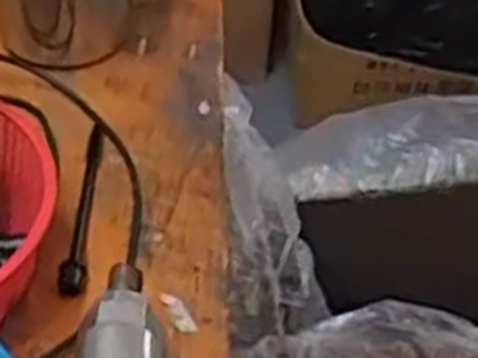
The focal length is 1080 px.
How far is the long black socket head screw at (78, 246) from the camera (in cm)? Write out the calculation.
Edges: (92, 126), (70, 298)
Physical span ≈ 7.4 cm
Span in pixels = √((92 − 70)² + (298 − 126)²) = 173 px
Distance = focal length × physical span ÷ span in pixels = 1080 × 7.4 ÷ 173 = 46.2 cm
